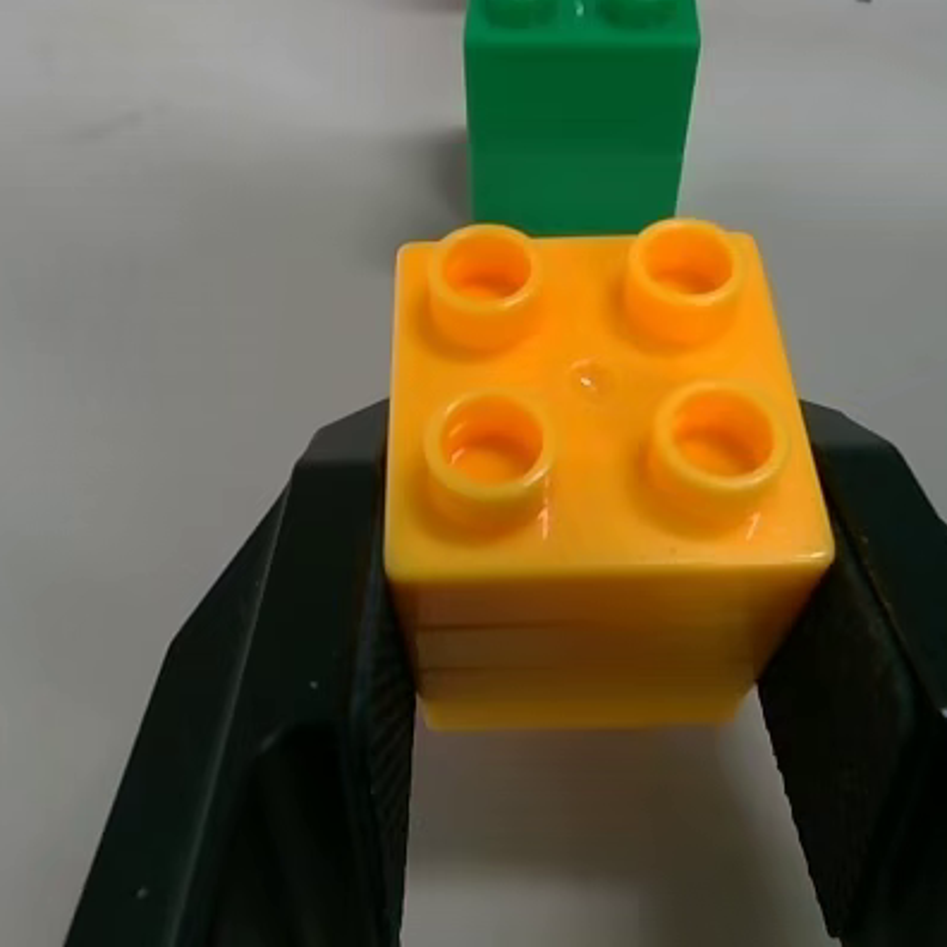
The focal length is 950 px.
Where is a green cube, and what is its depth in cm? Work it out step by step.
Position in the image: (584, 13)
Opposite edges: (467, 68), (694, 68)
Span in pixels = 694 − 467 = 227 px
Actual span ≈ 3.0 cm
Distance from the camera = focal length × actual span / span in pixels = 950 × 3.0 / 227 = 12.6 cm
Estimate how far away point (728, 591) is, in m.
0.069
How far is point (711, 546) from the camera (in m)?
0.067
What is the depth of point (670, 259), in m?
0.081
